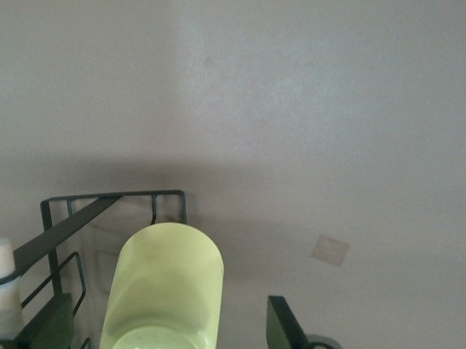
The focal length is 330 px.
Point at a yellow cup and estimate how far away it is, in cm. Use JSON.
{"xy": [163, 310], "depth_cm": 16.4}
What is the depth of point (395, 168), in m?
0.286
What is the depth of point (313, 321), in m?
0.314
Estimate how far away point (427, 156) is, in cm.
28.3
